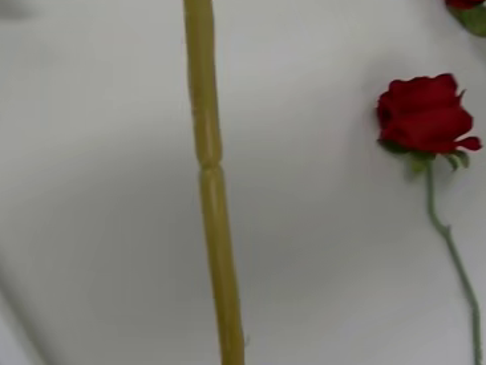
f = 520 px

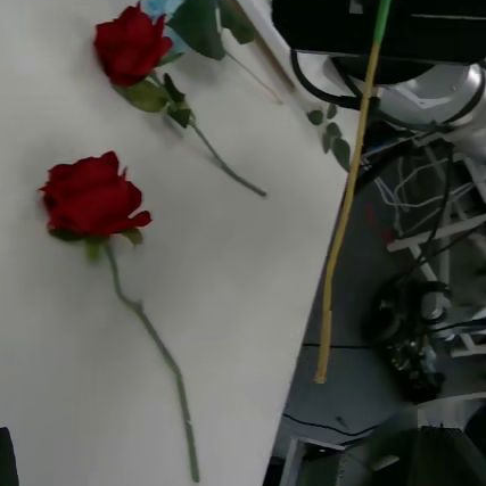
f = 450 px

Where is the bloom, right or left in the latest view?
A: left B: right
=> A
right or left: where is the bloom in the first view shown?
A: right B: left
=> A
